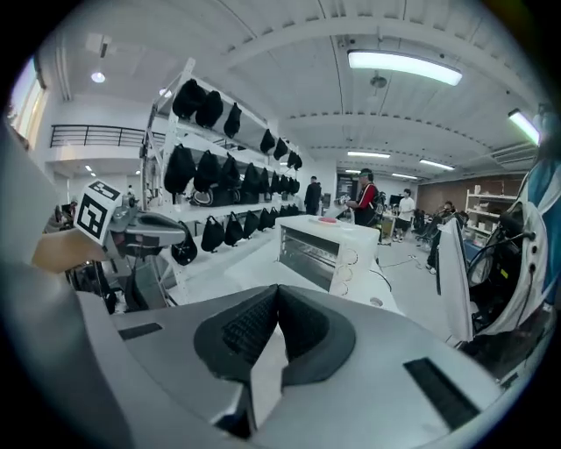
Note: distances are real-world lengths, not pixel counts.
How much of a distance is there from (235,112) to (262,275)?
42.24 inches

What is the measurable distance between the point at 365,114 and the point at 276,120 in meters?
1.779

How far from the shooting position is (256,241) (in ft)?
4.485

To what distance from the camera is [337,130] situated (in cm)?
278.2

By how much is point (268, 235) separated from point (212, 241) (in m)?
0.858

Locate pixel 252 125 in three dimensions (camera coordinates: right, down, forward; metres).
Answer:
(-0.283, -0.966, 1.147)

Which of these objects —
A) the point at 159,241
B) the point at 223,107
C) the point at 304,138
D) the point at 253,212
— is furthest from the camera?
the point at 304,138

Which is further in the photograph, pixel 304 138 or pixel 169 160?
pixel 304 138

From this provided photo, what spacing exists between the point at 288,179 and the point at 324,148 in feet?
10.681

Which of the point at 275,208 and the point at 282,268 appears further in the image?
the point at 275,208

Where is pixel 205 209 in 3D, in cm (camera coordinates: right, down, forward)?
(-52.9, -8.9, 85.3)

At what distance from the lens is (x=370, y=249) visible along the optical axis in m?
0.428

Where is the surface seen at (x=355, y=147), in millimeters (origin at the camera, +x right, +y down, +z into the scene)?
(2422, -2413, 3649)

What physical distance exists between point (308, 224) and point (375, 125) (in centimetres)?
302.4

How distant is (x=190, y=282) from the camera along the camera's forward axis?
712 millimetres

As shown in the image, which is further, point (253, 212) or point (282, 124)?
point (282, 124)

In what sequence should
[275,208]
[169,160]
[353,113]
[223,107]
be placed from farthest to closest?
[353,113] > [275,208] > [223,107] > [169,160]

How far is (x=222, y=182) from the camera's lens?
87.7 centimetres

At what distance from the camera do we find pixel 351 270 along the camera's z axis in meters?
0.381

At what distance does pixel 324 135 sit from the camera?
10.502 feet

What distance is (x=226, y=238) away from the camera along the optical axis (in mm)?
969

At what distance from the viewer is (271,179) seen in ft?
5.124

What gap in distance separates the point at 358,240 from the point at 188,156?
801mm
